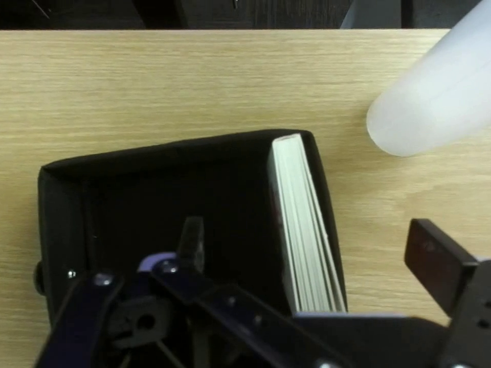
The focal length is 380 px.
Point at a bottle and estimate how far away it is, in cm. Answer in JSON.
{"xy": [489, 73], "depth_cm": 15.4}
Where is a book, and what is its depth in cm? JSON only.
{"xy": [311, 284], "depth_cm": 17.2}
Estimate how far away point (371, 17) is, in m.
0.671
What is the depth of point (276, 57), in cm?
29.2
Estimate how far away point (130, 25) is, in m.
1.058
